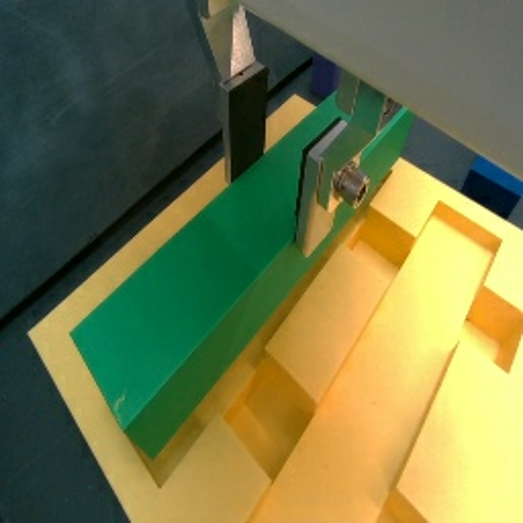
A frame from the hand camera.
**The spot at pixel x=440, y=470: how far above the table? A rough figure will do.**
5 centimeters

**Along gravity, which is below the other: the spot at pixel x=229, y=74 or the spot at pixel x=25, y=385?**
The spot at pixel x=25, y=385

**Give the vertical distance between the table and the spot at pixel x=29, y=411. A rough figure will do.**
0 centimeters

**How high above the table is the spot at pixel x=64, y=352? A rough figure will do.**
5 centimeters

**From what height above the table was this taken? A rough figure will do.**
20 centimeters

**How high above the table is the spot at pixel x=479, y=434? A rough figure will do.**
5 centimeters

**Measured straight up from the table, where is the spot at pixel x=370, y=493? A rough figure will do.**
4 centimeters

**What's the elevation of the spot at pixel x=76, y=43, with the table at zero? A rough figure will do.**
9 centimeters

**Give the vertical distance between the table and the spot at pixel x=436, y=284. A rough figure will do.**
4 centimeters

